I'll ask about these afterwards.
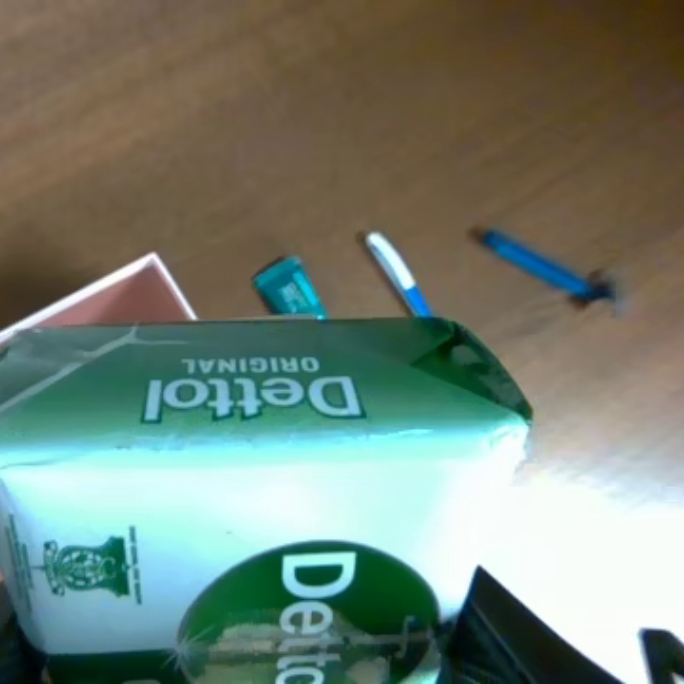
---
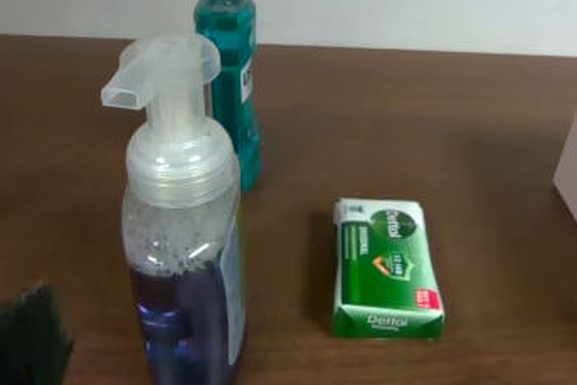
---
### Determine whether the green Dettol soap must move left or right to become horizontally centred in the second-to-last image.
right

